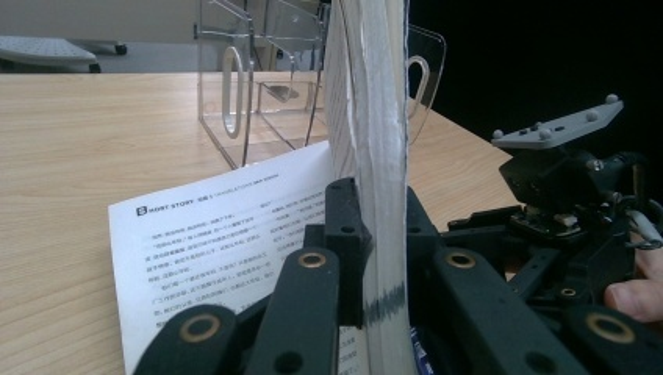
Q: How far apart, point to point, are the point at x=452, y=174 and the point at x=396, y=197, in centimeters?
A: approx. 38.0 cm
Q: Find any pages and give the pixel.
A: x=376, y=157
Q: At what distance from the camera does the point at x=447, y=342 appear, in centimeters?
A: approx. 6.5 cm
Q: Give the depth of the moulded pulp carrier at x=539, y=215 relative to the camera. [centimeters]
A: not in the image
